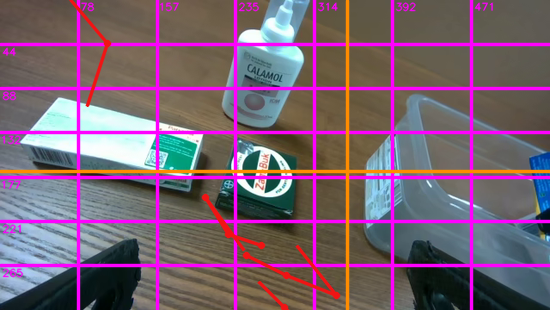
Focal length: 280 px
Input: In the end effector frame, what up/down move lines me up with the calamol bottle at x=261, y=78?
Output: up: 2.3 centimetres
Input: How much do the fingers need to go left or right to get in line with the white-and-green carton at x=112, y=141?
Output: left: 12.4 centimetres
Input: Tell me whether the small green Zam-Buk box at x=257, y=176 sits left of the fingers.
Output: yes
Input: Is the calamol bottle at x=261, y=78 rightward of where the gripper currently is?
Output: no
